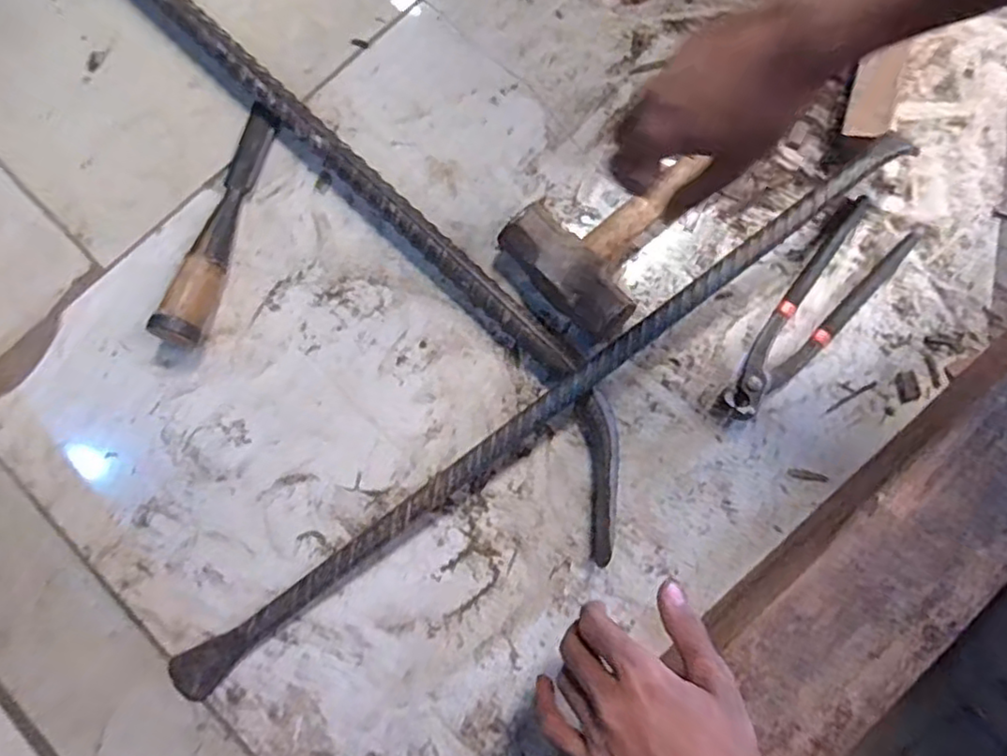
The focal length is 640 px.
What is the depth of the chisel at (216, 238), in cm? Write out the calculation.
Opposite edges: (277, 118), (168, 343)
Real size: about 20.9 cm
Apparent size = sqrt((277 - 168)^2 + (343 - 118)^2) = 250 px
Depth = focal length * real size / apparent size = 640 * 20.9 / 250 = 53.5 cm
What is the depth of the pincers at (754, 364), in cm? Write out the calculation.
Opposite edges: (864, 216), (718, 399)
Real size: about 19.0 cm
Apparent size = sqrt((864 - 718)^2 + (399 - 216)^2) = 234 px
Depth = focal length * real size / apparent size = 640 * 19.0 / 234 = 52.0 cm
